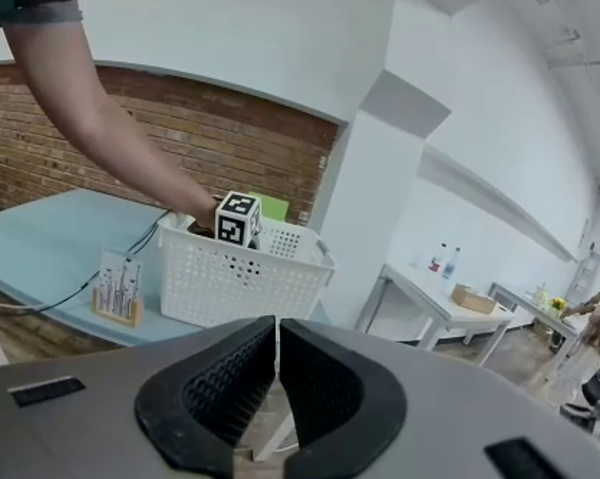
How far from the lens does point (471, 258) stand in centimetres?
165.5

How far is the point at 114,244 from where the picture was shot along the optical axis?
1.826 ft

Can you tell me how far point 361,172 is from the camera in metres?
0.966

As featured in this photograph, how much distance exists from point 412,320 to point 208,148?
1.879 metres

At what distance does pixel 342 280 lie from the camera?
3.790 feet

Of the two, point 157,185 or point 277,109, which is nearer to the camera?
point 157,185

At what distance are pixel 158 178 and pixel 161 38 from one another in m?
0.894

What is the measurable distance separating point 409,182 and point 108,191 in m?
1.594

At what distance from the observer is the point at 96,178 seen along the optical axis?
0.835 meters

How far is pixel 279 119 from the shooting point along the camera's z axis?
3.187 ft

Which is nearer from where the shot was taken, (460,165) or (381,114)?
(381,114)

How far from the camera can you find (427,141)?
1.020 meters

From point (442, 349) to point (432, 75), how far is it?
238.8cm

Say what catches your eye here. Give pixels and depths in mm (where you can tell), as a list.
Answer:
- light-blue table (33,245)
- brick wall (177,151): 911 mm

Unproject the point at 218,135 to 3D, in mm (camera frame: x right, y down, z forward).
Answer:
(-393, -506, 934)

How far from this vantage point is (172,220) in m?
0.395

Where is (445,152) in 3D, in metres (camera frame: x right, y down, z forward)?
(0.842, -0.469, 1.069)

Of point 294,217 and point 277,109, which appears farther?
point 294,217
